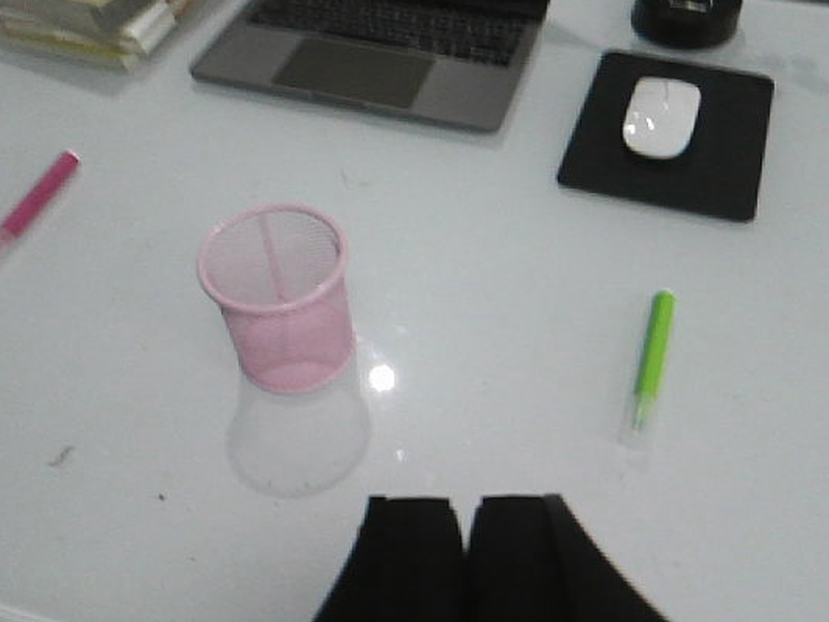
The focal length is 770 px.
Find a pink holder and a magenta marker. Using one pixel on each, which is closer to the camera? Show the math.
Pink holder: at (273, 262), depth ≈ 52.0 cm
Magenta marker: at (27, 209), depth ≈ 60.8 cm
Compare the depths: 52.0 < 60.8
Closer: pink holder
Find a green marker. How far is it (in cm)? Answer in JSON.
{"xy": [656, 334], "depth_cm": 53.4}
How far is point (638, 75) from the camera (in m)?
0.726
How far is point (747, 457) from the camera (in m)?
0.494
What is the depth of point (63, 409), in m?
0.515
